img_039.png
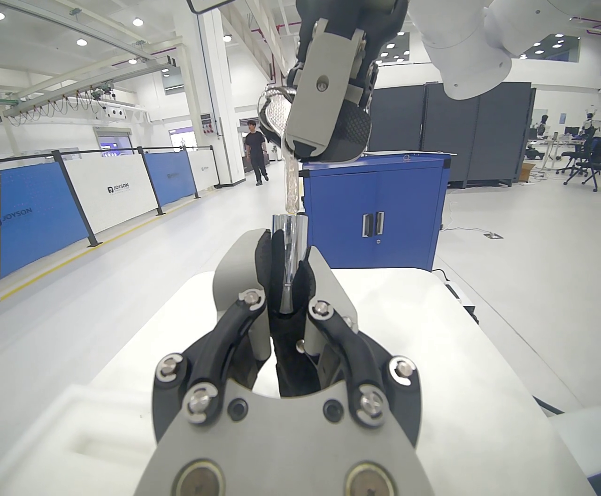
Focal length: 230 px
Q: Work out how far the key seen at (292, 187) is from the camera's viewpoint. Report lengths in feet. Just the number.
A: 0.4
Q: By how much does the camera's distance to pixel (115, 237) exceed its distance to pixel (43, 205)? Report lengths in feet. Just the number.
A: 2.7
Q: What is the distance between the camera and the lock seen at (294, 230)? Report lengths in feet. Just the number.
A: 0.4
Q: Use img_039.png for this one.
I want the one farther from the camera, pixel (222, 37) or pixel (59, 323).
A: pixel (222, 37)
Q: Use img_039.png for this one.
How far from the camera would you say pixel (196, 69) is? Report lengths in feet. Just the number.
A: 14.8
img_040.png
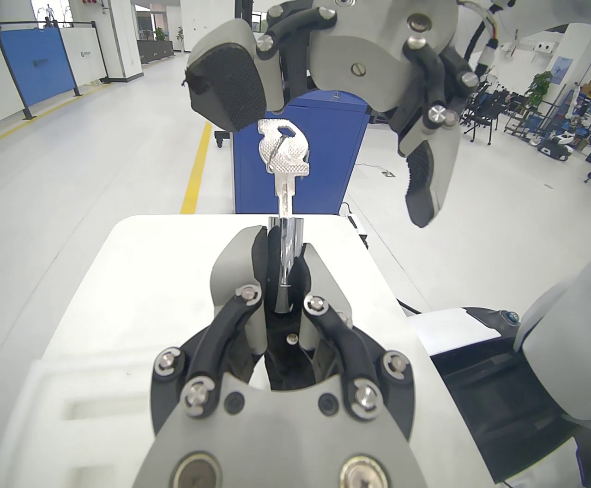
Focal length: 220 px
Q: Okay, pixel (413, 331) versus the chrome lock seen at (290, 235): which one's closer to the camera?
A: chrome lock seen at (290, 235)
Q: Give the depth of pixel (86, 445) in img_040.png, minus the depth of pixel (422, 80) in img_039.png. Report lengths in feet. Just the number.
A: -12.4
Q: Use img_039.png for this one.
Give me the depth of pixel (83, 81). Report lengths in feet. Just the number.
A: 14.4
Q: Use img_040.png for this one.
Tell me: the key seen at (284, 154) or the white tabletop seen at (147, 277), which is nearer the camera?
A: key
